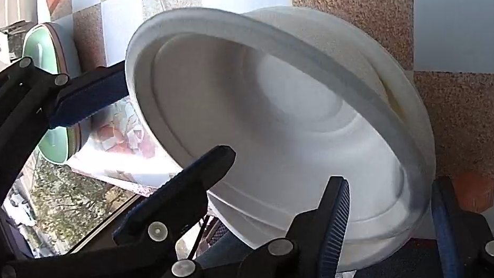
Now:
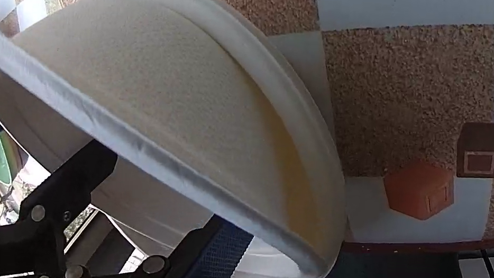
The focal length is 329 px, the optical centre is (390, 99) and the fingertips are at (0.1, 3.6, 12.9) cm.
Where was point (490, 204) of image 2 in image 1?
out of view
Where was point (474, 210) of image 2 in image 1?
out of view
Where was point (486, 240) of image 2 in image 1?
out of view
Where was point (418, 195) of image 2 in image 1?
[467, 197]
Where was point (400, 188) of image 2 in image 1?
[455, 190]
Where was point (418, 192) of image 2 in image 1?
[467, 195]
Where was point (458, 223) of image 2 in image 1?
out of view
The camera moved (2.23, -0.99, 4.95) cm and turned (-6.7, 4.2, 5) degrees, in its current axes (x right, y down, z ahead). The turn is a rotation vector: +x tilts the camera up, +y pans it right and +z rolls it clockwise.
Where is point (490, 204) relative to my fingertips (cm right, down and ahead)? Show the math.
Match in image 1: out of view, so can't triangulate
Depth ~ 13.4 cm
Right of the camera ~ 4.4 cm
Down from the camera ~ 4.6 cm
From the fingertips = (right, down, depth) - fingertips = (4.4, 4.6, 13.4) - (0.1, 3.6, 12.9) = (4.3, 1.0, 0.5) cm
Between the fingers? maybe
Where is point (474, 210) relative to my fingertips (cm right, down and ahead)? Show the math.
Match in image 1: out of view, so can't triangulate
Depth ~ 13.6 cm
Right of the camera ~ 3.7 cm
Down from the camera ~ 4.9 cm
From the fingertips = (right, down, depth) - fingertips = (3.7, 4.9, 13.6) - (0.1, 3.6, 12.9) = (3.6, 1.3, 0.7) cm
Between the fingers? maybe
